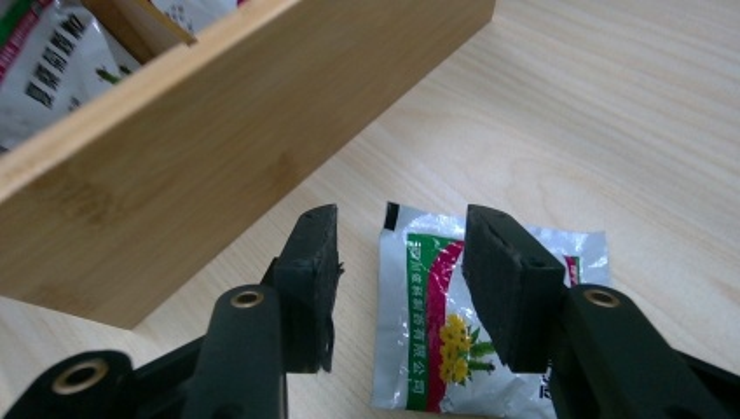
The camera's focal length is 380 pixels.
How far away does the point at (231,370) sit from the point where this was shot, in millimeters? Digits only.
Answer: 51
How far away does the point at (297,346) sit from the point where this was shot, in millimeters? Digits only.
Answer: 74
How far away does the point at (306,147) sit from the point where this was shot, in millimeters? Digits only.
Answer: 154
How far away does the point at (690,93) sit from the point where this was shot, in millimeters? Digits only.
Answer: 174
How far away does the point at (458,133) sit from the point where this was shot, in millimeters? Digits only.
Answer: 174
